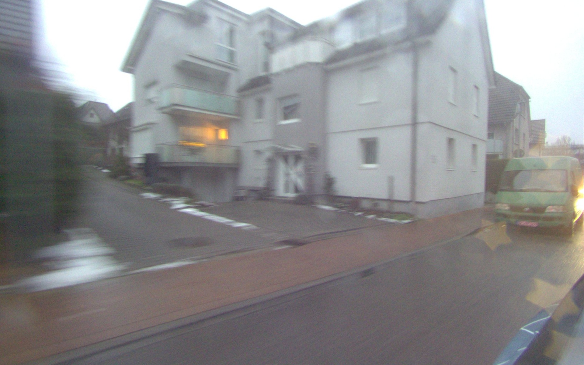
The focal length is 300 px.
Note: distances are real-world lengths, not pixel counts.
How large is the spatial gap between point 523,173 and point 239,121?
14.0 metres

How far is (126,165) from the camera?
66.2 feet

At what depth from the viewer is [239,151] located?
18.2 metres

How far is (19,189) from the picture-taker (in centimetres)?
384

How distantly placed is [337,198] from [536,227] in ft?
22.8

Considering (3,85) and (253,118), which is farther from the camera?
(253,118)

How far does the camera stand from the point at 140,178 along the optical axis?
20.0 meters

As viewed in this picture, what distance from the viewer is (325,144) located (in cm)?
1377

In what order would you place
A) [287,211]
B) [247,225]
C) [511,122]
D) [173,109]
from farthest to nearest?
[511,122] → [173,109] → [287,211] → [247,225]

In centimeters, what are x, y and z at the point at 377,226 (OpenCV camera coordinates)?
(263, 135, 894)

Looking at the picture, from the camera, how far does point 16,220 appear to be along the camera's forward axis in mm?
4057

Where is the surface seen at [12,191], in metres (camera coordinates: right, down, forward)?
(-3.47, 0.15, 3.81)

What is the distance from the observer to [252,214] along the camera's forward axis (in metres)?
10.0

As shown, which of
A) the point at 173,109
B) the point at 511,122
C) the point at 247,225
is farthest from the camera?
the point at 511,122

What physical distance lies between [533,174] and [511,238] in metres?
4.17

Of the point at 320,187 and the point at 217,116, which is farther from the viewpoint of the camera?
the point at 217,116

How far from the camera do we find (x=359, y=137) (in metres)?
12.7

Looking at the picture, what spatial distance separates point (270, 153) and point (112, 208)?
8.94 metres

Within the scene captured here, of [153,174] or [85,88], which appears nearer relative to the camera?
[85,88]

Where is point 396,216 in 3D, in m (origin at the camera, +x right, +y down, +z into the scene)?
(3.69, 1.24, 10.31)

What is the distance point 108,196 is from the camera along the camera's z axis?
1235cm

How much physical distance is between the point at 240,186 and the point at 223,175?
138 cm

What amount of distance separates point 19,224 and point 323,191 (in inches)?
433
